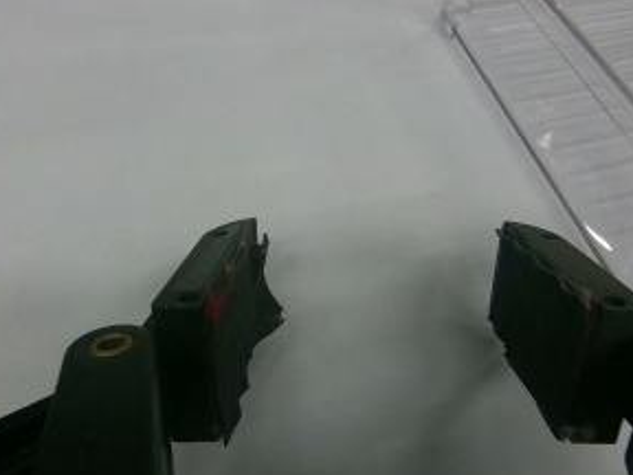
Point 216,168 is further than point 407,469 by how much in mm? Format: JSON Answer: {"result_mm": 44}
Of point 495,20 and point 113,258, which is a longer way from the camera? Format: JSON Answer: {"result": "point 495,20"}
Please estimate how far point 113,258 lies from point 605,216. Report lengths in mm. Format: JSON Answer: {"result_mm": 142}
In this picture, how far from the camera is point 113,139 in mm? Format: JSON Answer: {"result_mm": 153}
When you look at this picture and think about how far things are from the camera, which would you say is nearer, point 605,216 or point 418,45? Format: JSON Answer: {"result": "point 605,216"}
